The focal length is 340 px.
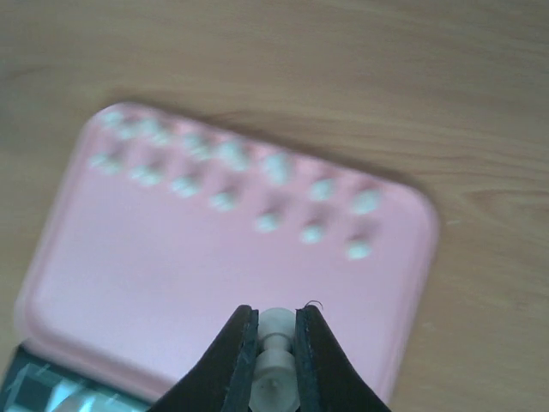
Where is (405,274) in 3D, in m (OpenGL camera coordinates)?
(0.104, -0.055, -0.266)

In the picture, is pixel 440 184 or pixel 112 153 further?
pixel 112 153

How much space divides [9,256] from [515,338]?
0.431 m

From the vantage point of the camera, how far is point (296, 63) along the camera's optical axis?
29.8 centimetres

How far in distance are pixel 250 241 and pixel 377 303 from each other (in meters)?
0.113

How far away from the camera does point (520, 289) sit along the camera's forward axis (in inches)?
10.23

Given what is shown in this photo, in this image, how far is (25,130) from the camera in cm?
31.5

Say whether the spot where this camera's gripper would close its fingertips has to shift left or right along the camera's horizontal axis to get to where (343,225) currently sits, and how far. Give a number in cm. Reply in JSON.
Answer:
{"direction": "right", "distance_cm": 5.5}

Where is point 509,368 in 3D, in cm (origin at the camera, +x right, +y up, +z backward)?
(17.9, -12.4, -25.4)

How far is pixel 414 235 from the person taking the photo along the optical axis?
0.269m

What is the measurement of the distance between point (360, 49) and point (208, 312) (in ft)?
0.855

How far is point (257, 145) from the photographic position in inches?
11.05

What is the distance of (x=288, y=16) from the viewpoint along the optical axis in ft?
0.997

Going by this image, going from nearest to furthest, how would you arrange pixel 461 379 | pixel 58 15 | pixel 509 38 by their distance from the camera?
pixel 461 379
pixel 509 38
pixel 58 15

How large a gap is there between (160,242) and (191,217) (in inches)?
1.34

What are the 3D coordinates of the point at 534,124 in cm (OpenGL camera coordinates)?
(21.4, 6.7, -27.3)

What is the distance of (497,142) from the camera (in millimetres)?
274

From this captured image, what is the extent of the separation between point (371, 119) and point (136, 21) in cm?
23.9

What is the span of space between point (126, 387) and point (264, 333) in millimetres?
229

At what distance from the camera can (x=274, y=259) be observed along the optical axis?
0.910 ft

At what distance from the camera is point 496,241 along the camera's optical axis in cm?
26.6

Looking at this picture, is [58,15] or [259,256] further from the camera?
[58,15]

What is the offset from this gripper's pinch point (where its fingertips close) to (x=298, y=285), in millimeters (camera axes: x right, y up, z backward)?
(18, -31, -178)

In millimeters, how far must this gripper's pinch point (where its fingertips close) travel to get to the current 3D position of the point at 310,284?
182

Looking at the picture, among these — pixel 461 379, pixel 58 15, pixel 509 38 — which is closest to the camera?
pixel 461 379

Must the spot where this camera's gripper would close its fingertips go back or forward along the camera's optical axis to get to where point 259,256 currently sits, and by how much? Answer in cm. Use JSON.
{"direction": "forward", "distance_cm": 18.3}
